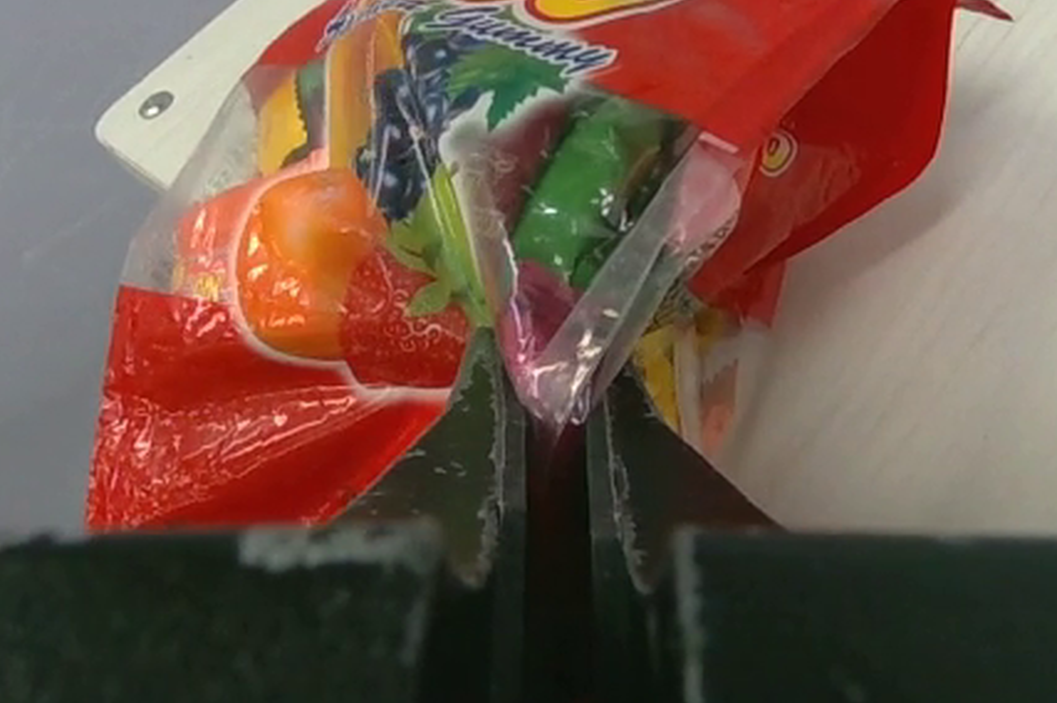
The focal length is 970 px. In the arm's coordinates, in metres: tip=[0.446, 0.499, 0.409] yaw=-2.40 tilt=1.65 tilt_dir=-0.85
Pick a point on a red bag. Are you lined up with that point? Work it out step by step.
Red bag: pixel (540, 125)
Spot straight below the gripper: (563, 354)
Error right in the image ~ 0.009 m, after correcting for the viewing angle (in raw pixels, the point is left of the landing spot)
Error up in the image ~ 0.012 m
Image right, in the arm's axes = (cos(yaw), sin(yaw)) = (cos(-2.40), sin(-2.40)) = (-0.737, -0.675)
Image up, in the arm's axes = (-sin(yaw), cos(yaw)) = (0.675, -0.737)
Move = error right * image right + error up * image up = 0.009 * (-0.737, -0.675) + 0.012 * (0.675, -0.737) = (0.001, -0.015) m
Target = tip + move = (0.446, 0.499) + (0.001, -0.015) = (0.447, 0.484) m
Length of the move = sqrt(0.001**2 + (-0.015)**2) = 0.015 m
Lined up (within 0.02 m)? 0.015 < 0.02, so yes
